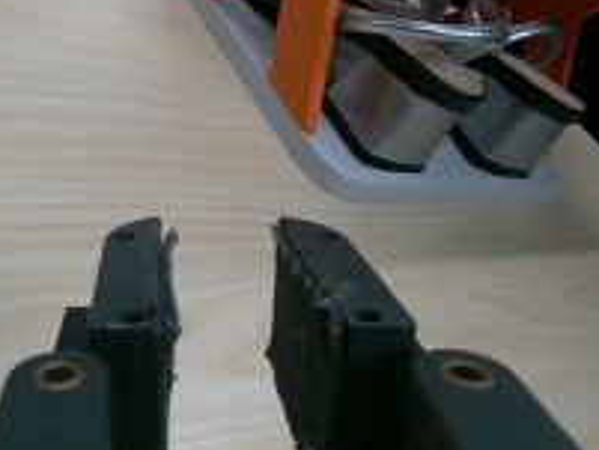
> Depth of the point at 394,37 from the viewer?
A. 0.31m
B. 0.16m
A
> Depth of the point at 207,135 from the viewer?
A. 0.28m
B. 0.58m
C. 0.40m
A
> Depth of the point at 508,67 from the viewer?
A. 0.26m
B. 0.39m
C. 0.57m
B
> Depth of the point at 406,371 from the viewer?
A. 0.17m
B. 0.08m
B
> Depth of the point at 7,216 from the viewer?
A. 0.29m
B. 0.19m
B
> Depth of the point at 400,207 from the viewer?
A. 0.49m
B. 0.34m
C. 0.72m
B
